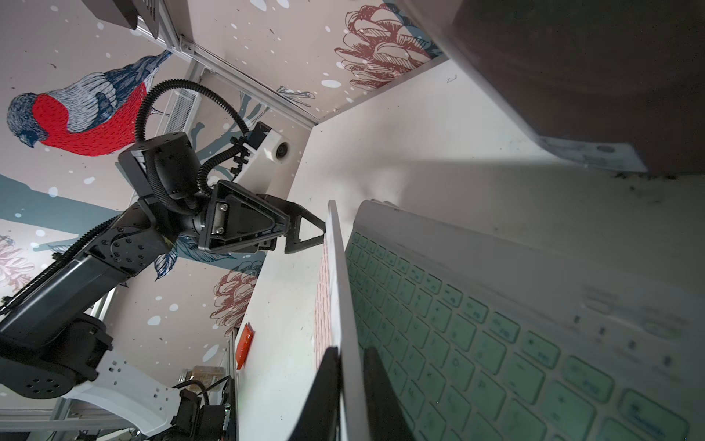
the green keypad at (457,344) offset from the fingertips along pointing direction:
0.031 m
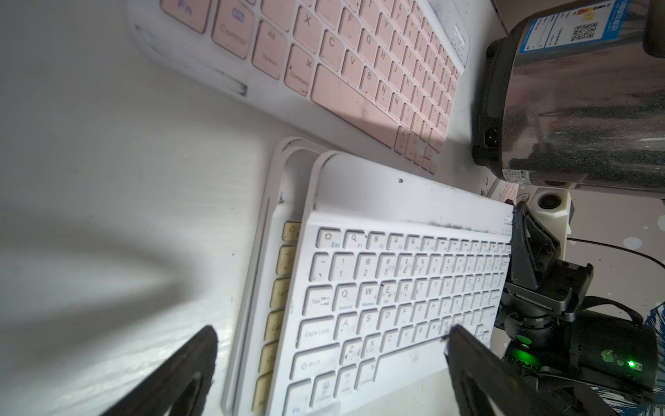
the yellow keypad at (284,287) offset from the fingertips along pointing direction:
0.027 m
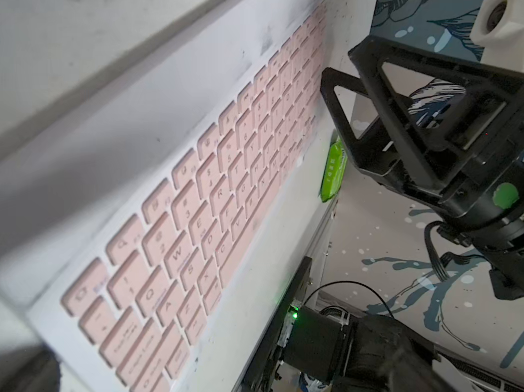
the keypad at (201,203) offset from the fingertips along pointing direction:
0.063 m
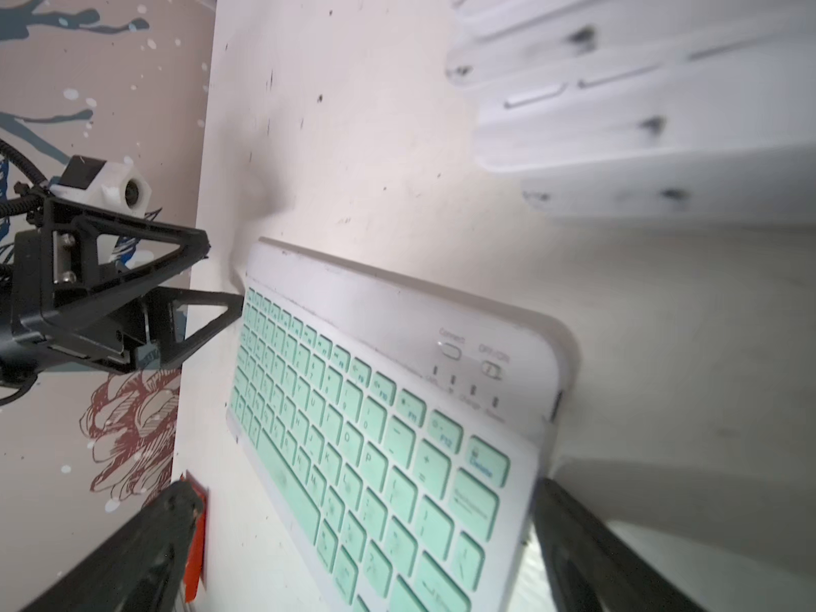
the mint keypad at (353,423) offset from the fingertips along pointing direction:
0.055 m
